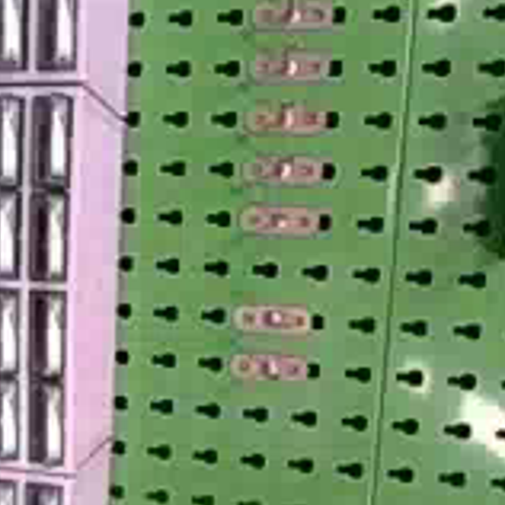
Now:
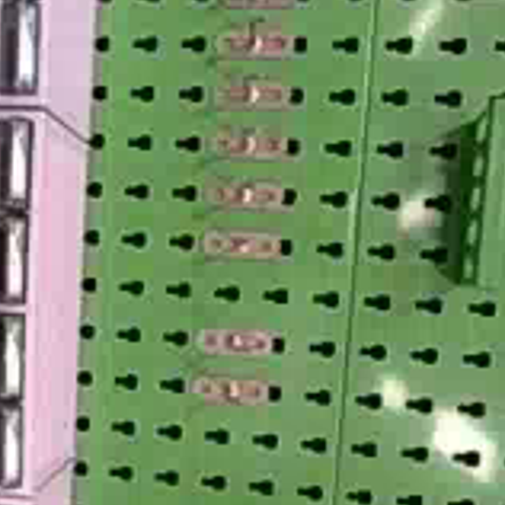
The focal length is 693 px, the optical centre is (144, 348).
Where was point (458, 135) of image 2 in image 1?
[503, 105]
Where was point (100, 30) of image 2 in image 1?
[135, 5]
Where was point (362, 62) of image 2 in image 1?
[403, 31]
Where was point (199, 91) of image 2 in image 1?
[236, 65]
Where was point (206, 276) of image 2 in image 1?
[243, 253]
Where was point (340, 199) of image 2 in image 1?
[380, 173]
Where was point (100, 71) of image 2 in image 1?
[135, 47]
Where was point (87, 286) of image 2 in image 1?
[124, 265]
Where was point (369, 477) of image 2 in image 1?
[410, 454]
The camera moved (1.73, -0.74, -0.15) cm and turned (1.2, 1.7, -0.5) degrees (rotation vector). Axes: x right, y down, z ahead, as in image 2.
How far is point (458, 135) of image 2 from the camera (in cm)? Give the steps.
In image 1: (503, 105)
Lens distortion: small
Without the rotation = (503, 105) rotated by (-1.2, -1.7, 0.5) degrees = (477, 128)
Disparity in x = 477 - 458 = 19 px
Pixels from centre = 477 - 144 = 333 px
Depth = (focal length * move right - pixels from centre * move ahead) / disparity = (693 * 1.73 - 333 * (-0.15)) / 19 = (1198.89 - (-49.95)) / 19 = 1248.84 / 19 = 65.7 cm
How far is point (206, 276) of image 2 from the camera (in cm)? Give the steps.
In image 1: (243, 253)
Lens distortion: small
Without the rotation = (243, 253) rotated by (-1.2, -1.7, 0.5) degrees = (223, 269)
Disparity in x = 223 - 206 = 17 px
Pixels from centre = 223 - 144 = 79 px
Depth = (focal length * move right - pixels from centre * move ahead) / disparity = (693 * 1.73 - 79 * (-0.15)) / 17 = (1198.89 - (-11.85)) / 17 = 1210.74 / 17 = 71.2 cm
